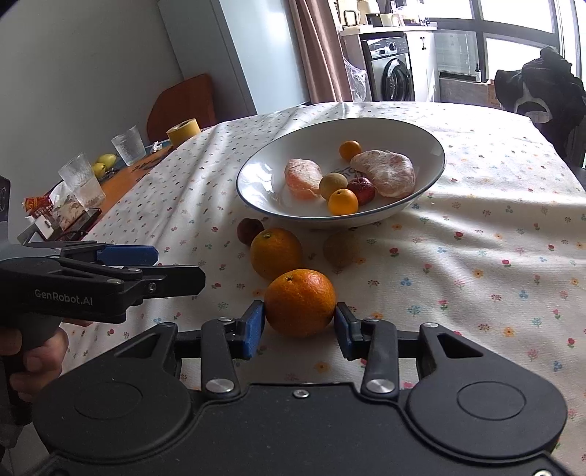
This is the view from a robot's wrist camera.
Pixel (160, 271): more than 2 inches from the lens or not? Yes
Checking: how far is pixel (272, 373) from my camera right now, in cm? 14.9 centimetres
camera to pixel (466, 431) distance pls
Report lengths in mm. 36 millimetres
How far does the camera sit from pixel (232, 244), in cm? 25.0 centimetres
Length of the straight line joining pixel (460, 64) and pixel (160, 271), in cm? 300.2 centimetres
